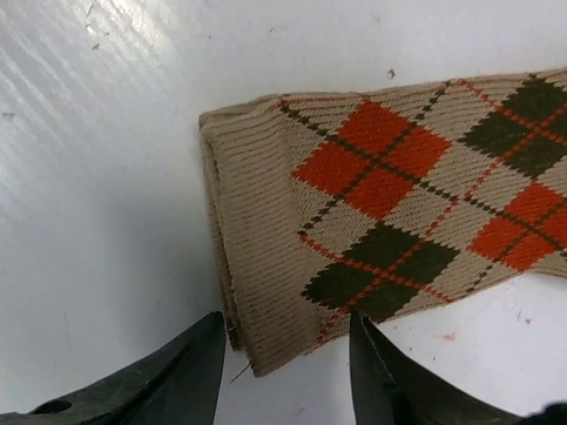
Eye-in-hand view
Please tell me the depth of the sock as seen from the camera. Answer in m. Roughly is fine.
About 0.15 m
left or right for the sock
Right
